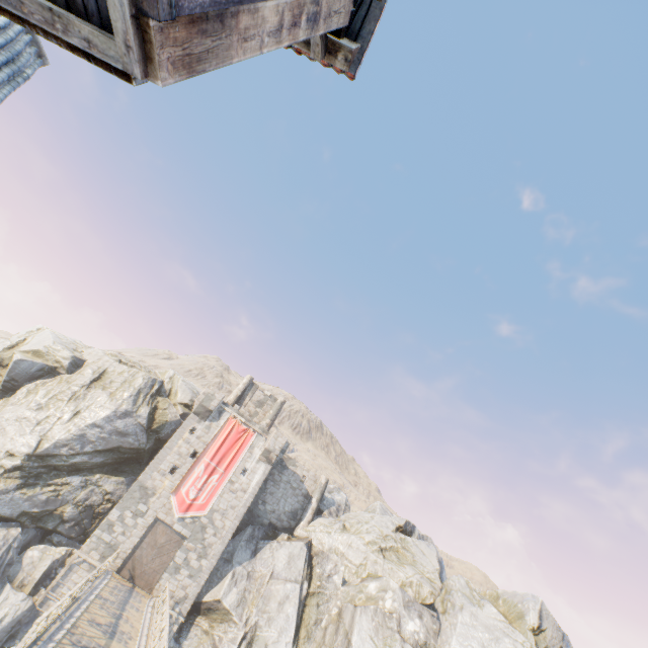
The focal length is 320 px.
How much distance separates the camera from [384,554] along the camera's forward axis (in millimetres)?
29469

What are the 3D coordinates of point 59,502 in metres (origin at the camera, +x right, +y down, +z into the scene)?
(-19.87, 13.41, 24.31)

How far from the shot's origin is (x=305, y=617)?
25219 millimetres

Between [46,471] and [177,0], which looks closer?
[177,0]

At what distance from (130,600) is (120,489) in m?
9.12

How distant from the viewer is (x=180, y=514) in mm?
26172

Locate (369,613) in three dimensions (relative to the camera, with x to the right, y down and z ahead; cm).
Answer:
(327, 2097, 2350)

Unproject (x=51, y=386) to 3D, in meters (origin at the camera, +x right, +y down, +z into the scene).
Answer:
(-24.40, 5.57, 28.97)

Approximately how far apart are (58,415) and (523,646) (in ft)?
122

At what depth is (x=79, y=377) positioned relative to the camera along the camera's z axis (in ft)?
98.9

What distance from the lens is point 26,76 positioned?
587cm

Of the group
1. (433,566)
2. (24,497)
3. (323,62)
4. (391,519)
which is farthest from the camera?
(391,519)

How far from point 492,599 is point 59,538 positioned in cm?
3333

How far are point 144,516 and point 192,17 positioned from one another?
31822 mm

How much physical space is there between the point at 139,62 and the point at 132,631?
23.5 meters

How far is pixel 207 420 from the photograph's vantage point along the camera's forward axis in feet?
99.5

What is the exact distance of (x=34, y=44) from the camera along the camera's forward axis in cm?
618

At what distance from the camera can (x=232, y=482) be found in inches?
1134

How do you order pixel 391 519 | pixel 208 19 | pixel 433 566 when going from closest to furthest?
pixel 208 19, pixel 433 566, pixel 391 519

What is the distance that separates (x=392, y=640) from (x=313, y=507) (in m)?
12.5

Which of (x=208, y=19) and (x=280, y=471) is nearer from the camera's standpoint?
(x=208, y=19)

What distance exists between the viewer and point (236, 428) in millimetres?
30734

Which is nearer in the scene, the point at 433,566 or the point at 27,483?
the point at 27,483
